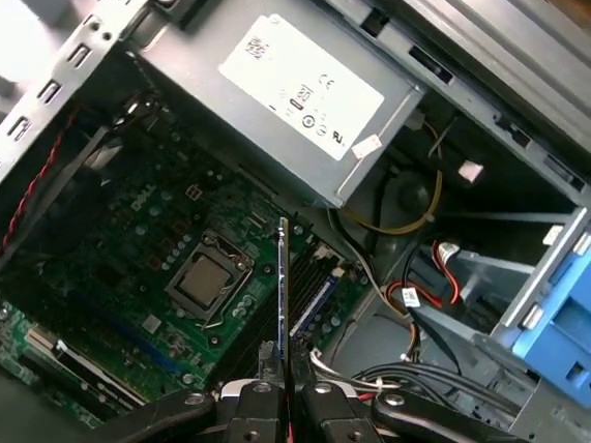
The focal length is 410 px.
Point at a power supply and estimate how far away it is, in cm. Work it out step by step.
Location: (300, 91)
Opposite edges: (201, 15), (378, 156)
Apparent size = √((378 − 201)² + (156 − 15)²) = 226 px
Real size ≈ 11.7 cm
Depth = focal length × real size / apparent size = 410 × 11.7 / 226 = 21.2 cm
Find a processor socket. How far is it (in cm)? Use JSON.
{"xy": [206, 283], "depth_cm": 34.5}
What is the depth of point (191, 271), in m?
0.344
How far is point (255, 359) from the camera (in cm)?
34.5
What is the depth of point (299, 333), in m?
0.340
